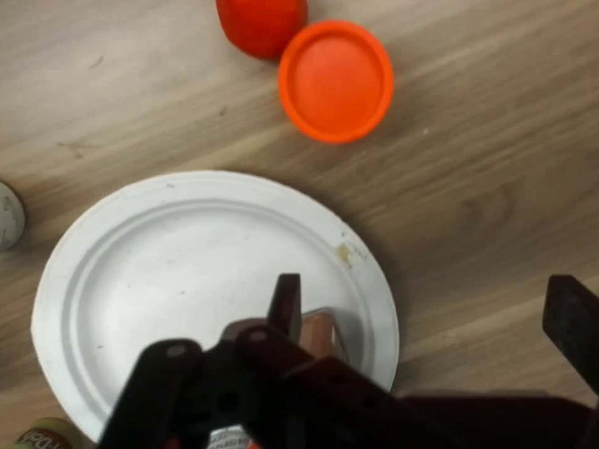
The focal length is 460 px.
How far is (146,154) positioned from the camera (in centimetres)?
27.3

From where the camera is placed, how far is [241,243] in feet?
0.915

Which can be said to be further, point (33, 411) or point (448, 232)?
point (33, 411)

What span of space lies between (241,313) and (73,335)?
10.2 cm

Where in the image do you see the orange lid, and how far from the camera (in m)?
(337, 81), 0.202 m

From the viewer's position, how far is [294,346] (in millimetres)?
112

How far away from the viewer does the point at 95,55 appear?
26.0 centimetres

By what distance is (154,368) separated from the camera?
10.4 centimetres

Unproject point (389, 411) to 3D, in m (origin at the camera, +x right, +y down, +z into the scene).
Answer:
(0.016, 0.034, 0.081)

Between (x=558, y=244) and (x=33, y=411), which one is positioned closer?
(x=558, y=244)

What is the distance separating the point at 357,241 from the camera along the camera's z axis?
255 mm

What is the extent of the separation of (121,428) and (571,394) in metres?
0.310

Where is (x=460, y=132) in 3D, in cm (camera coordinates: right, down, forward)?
(9.2, -5.2, 25.4)

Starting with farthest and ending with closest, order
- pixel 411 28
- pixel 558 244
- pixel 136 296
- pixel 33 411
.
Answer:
pixel 33 411 > pixel 136 296 > pixel 558 244 > pixel 411 28

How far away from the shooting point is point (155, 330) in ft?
0.990

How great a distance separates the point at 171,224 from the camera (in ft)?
0.906

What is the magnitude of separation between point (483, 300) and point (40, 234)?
0.276 meters
